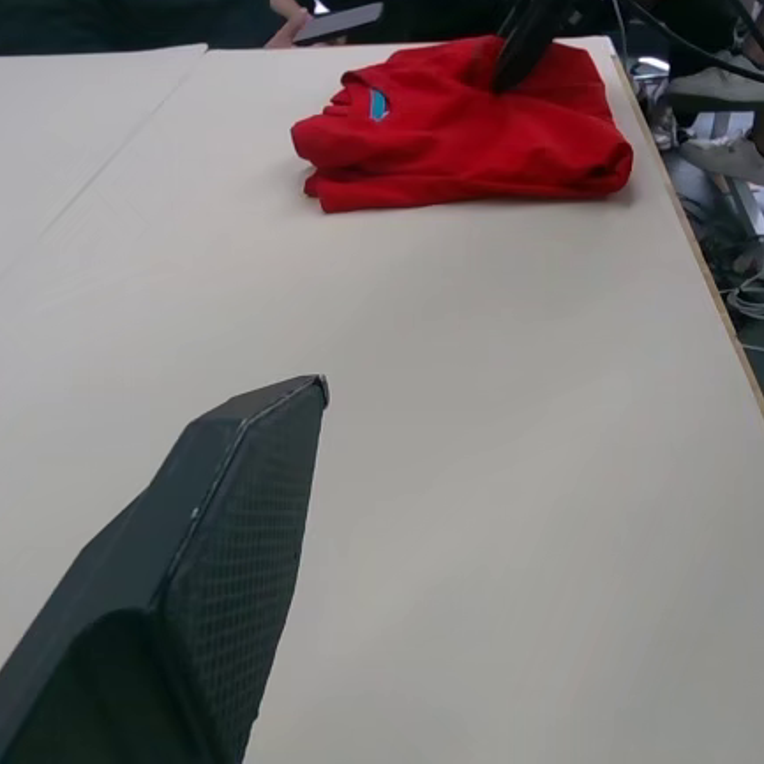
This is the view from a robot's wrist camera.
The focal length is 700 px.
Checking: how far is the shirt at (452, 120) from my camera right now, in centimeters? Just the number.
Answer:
45.5
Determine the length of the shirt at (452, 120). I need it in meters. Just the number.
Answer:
0.212
